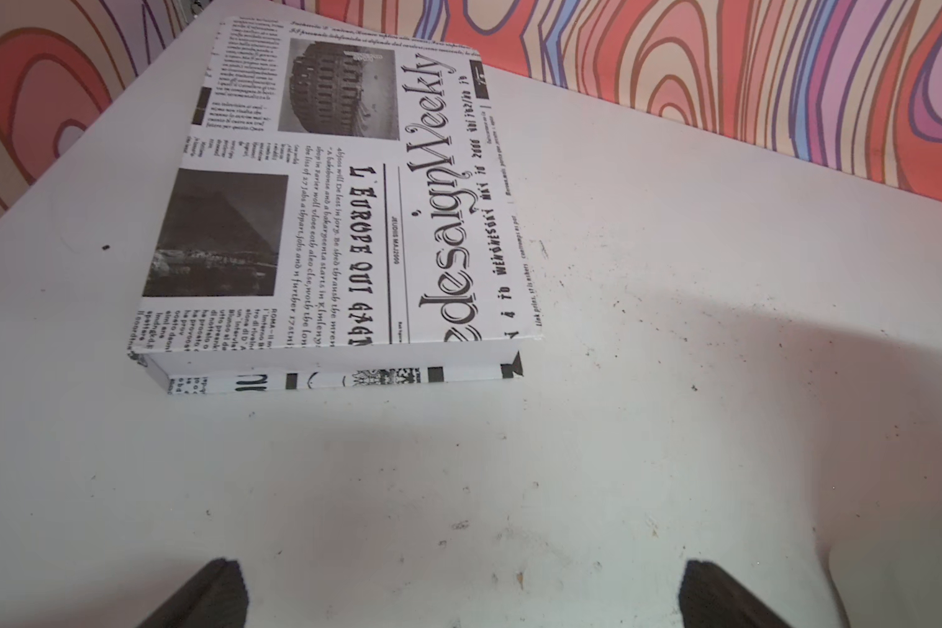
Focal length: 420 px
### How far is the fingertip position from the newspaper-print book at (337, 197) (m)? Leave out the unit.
0.200

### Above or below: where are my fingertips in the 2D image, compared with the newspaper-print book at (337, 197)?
below

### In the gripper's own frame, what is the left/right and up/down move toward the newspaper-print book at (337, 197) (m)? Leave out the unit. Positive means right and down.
(-0.080, -0.055)

